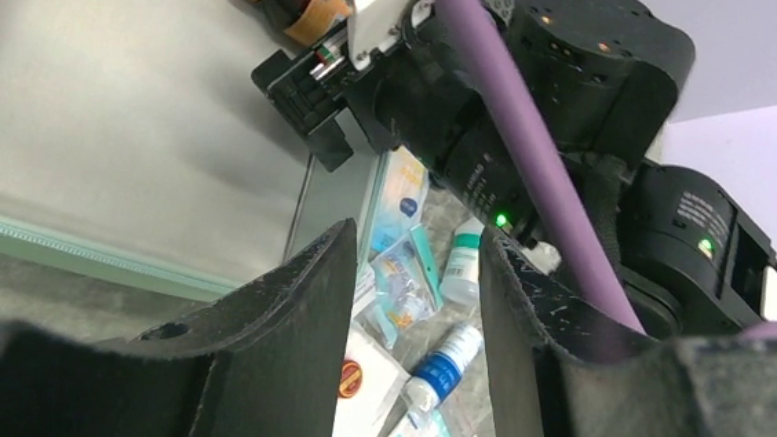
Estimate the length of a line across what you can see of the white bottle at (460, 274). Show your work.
Real size ≈ 7.3 cm
Endpoints: (459, 302), (464, 223)
Size in the image = √((464 − 459)² + (302 − 223)²) = 79 px
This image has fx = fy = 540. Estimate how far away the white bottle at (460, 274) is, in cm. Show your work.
Depth = focal length × real size ÷ size in the image = 540 × 7.3 ÷ 79 = 49.9 cm
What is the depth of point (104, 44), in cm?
30.7
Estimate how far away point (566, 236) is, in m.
0.122
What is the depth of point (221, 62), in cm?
36.0
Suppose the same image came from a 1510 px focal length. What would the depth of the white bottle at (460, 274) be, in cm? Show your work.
Depth = focal length × real size ÷ size in the image = 1510 × 7.3 ÷ 79 = 139.5 cm
